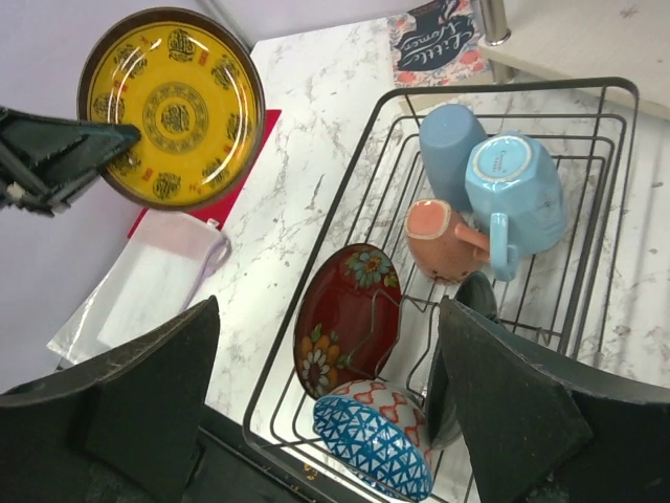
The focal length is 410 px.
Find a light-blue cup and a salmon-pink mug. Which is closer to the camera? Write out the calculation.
Light-blue cup: pixel (513, 182), depth ≈ 32.8 cm
Salmon-pink mug: pixel (450, 250), depth ≈ 38.1 cm
Depths: 32.8 < 38.1
Closer to the camera: light-blue cup
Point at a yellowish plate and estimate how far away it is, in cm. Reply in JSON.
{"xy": [169, 73], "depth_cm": 32.1}
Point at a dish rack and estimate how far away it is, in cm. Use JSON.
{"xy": [555, 304], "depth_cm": 39.8}
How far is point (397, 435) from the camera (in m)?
0.30
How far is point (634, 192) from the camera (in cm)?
40.6
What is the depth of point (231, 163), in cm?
32.1
